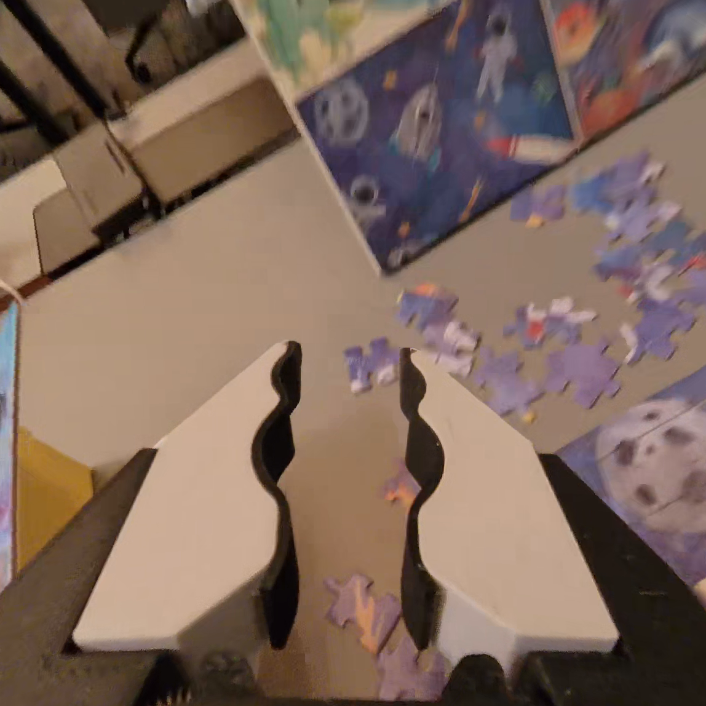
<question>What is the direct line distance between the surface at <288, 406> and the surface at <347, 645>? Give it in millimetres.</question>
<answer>170 mm</answer>
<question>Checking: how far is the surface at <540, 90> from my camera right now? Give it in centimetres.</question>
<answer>31.1 cm</answer>
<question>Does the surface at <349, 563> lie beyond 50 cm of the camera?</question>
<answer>no</answer>
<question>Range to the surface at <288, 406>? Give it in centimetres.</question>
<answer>11.6 cm</answer>
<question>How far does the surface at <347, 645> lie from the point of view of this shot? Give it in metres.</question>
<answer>0.225 m</answer>
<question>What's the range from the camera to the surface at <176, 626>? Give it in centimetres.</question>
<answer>6.1 cm</answer>
